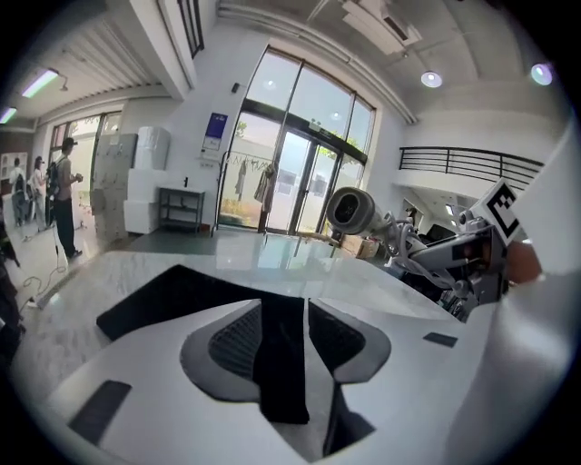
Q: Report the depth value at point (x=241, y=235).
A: 2.53 metres
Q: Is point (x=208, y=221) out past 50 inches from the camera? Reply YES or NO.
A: YES
